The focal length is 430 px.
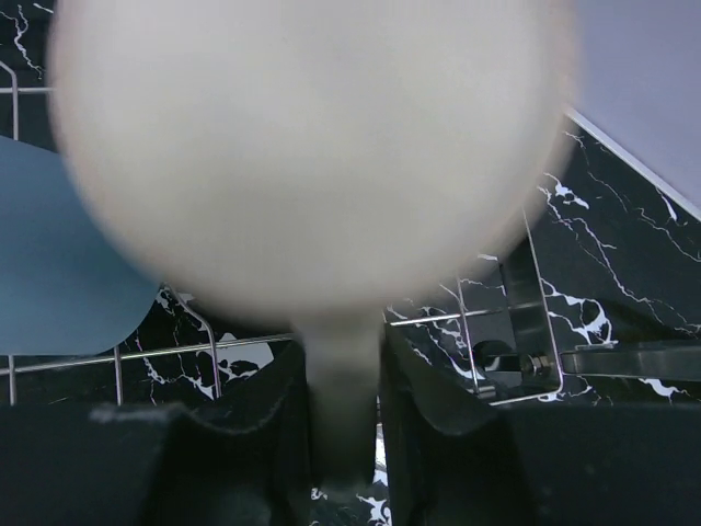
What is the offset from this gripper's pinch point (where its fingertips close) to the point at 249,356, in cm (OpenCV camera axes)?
(-5.5, 2.9, 8.2)

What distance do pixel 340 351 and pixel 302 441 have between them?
0.024 metres

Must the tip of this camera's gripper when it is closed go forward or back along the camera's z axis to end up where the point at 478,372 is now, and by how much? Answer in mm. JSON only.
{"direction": "forward", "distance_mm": 102}

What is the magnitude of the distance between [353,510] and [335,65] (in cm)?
22.0

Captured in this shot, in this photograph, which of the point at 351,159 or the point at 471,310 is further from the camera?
the point at 471,310

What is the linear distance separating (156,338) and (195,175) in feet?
0.550

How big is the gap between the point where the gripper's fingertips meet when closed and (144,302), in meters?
0.078

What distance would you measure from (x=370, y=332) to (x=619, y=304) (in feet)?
0.754

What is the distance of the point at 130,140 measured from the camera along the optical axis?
0.279ft

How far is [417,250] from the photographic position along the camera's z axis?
0.297 feet

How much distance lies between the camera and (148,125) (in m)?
0.084

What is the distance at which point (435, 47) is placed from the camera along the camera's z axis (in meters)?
0.087

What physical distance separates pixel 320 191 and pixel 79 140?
0.171ft

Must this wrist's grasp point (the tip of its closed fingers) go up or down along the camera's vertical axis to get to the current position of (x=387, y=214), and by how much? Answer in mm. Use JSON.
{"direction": "up", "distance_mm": 30}

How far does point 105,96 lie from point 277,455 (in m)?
0.076

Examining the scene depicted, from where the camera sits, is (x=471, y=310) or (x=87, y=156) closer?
(x=87, y=156)

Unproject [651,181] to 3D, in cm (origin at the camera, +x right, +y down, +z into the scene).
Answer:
(20.8, -6.1, 29.8)

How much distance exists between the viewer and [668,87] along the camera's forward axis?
300mm

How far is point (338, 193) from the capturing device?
0.281ft

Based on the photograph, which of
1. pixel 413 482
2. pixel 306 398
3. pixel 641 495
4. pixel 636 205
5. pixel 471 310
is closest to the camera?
pixel 641 495

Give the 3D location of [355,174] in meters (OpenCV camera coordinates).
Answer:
(0.000, -0.018, 0.085)

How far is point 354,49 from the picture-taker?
8.5 cm

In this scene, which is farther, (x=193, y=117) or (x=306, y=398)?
(x=306, y=398)

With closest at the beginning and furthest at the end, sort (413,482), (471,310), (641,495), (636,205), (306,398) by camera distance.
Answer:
(641,495) < (413,482) < (306,398) < (471,310) < (636,205)

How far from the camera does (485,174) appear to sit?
3.58 inches

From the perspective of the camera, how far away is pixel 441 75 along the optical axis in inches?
3.44

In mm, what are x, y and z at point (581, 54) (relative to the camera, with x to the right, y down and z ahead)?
(164, -155, 308)
